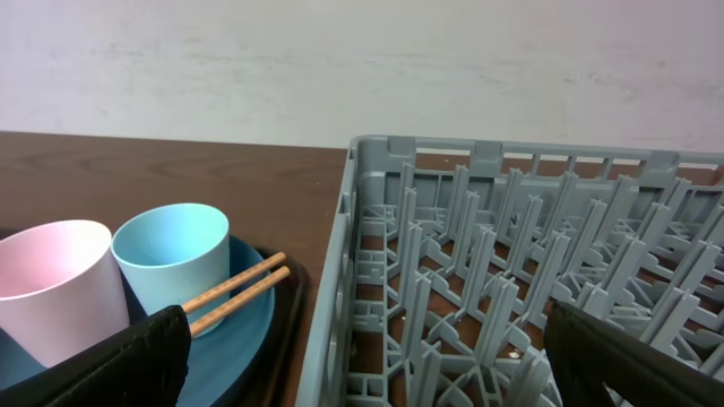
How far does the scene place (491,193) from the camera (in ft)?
1.327

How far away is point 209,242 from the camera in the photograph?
0.280m

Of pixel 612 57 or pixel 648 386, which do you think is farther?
pixel 612 57

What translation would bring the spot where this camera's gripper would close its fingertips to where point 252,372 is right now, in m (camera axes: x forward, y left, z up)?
(0.130, 0.065, -0.070)

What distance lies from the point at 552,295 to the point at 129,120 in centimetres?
66.2

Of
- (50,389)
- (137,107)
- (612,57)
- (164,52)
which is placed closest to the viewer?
(50,389)

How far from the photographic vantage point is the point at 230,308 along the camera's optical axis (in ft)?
0.791

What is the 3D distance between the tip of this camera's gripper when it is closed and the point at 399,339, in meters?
0.202

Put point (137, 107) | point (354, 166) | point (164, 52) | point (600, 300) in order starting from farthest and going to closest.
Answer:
point (137, 107), point (164, 52), point (354, 166), point (600, 300)

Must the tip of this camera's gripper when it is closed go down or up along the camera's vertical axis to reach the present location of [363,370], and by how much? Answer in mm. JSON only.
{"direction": "down", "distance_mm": 85}

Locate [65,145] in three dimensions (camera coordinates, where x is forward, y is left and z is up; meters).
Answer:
(0.587, 0.474, 0.091)

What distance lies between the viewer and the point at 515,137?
0.572m

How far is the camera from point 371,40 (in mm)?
519

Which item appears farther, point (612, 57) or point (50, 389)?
point (612, 57)

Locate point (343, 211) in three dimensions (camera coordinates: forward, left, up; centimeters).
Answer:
(27.2, 1.1, -0.8)

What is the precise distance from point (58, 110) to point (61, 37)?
0.410ft

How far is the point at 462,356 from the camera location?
25.8cm

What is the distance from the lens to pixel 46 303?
0.679ft

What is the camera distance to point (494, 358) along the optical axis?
249 mm

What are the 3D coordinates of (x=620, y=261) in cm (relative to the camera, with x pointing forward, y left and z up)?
(26.9, -19.3, -4.4)

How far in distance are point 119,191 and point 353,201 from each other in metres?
0.345

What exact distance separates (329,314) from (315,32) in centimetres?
45.5

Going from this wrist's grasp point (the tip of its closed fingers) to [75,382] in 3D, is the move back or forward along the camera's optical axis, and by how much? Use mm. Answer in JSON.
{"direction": "back", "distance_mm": 36}

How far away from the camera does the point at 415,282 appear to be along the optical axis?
220 mm

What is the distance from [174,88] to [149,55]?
56 millimetres

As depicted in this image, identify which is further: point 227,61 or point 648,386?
point 227,61

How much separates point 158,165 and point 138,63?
16.9cm
